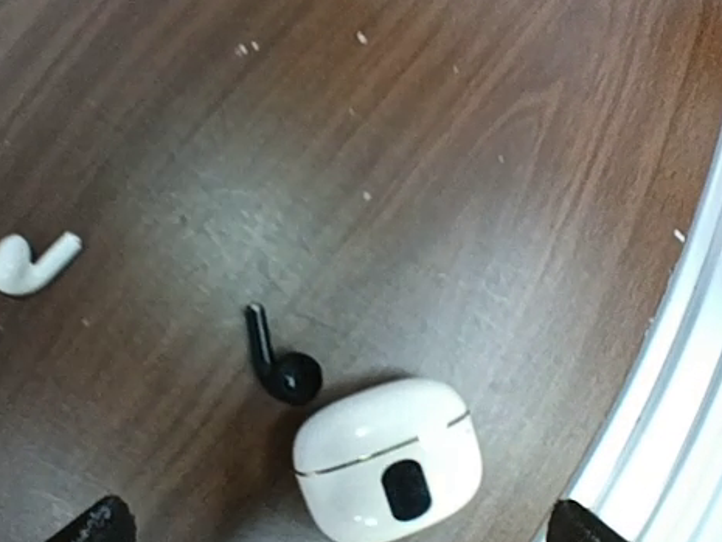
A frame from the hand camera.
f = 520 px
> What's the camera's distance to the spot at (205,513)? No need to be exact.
About 15 cm
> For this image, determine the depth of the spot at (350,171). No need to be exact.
About 17 cm
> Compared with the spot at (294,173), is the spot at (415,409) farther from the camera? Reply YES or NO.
NO
